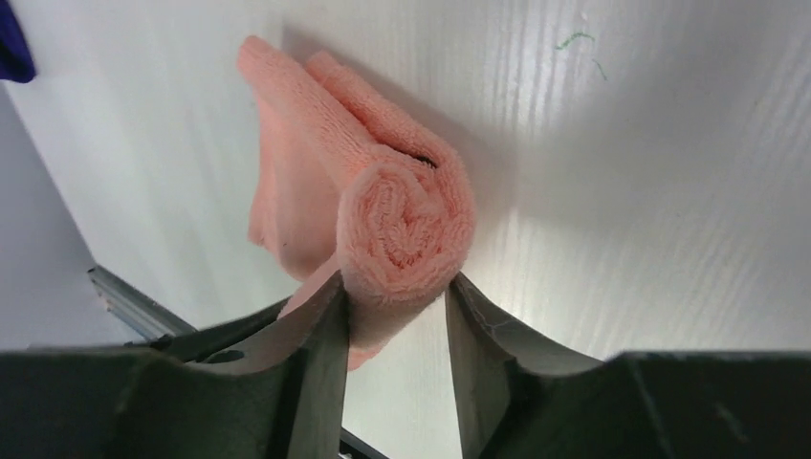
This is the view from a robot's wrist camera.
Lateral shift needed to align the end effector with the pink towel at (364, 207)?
0.4 inches to the left
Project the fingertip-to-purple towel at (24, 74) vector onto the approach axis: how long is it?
Roughly 10.5 inches
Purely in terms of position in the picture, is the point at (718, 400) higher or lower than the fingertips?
Lower
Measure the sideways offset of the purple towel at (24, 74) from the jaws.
13.6 inches to the left
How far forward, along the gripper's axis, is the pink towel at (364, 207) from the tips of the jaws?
Roughly 0.4 inches
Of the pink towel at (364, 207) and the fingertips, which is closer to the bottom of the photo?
The fingertips
